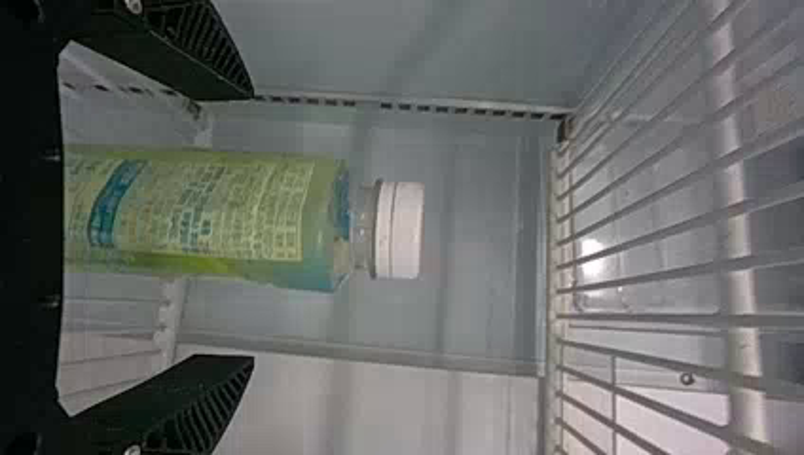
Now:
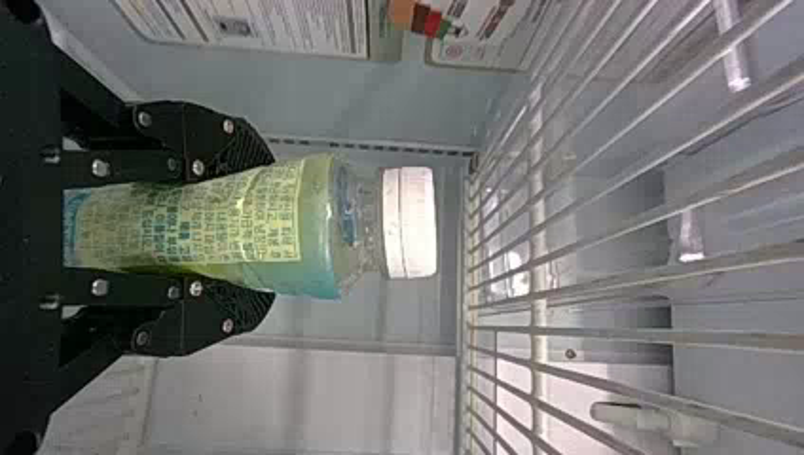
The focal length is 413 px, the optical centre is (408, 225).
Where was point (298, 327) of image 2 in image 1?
[335, 329]
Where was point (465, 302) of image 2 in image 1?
[552, 308]
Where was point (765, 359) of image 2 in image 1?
out of view
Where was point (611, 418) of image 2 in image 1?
out of view
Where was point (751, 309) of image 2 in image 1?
out of view
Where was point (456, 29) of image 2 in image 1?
out of view
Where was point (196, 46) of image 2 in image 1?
out of view
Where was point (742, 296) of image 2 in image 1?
out of view
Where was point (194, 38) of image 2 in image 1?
out of view
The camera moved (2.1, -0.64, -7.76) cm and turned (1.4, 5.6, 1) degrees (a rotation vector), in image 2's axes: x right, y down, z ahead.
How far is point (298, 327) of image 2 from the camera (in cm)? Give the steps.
Same point in image 1: (335, 329)
Lens distortion: small
Without the rotation = (335, 329) rotated by (-1.4, -5.6, -1) degrees = (294, 344)
Parallax in y = 344 - 327 = 17 px
Pixels from centre = 344 - 225 = 119 px
Depth = (focal length × move down - pixels from centre × move ahead) / parallax = (413 × (-0.64) - 119 × (-7.76)) / 17 = (-264.32 - (-923.44)) / 17 = 659.12 / 17 = 38.8 cm
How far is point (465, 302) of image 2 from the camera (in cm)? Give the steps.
Same point in image 1: (552, 308)
Lens distortion: small
Without the rotation = (552, 308) rotated by (-1.4, -5.6, -1) degrees = (510, 314)
Parallax in x = 510 - 465 = 45 px
Pixels from centre = 510 - 408 = 102 px
Depth = (focal length × move right - pixels from centre × move ahead) / parallax = (413 × 2.1 - 102 × (-7.76)) / 45 = (867.3 - (-791.52)) / 45 = 1658.82 / 45 = 36.9 cm
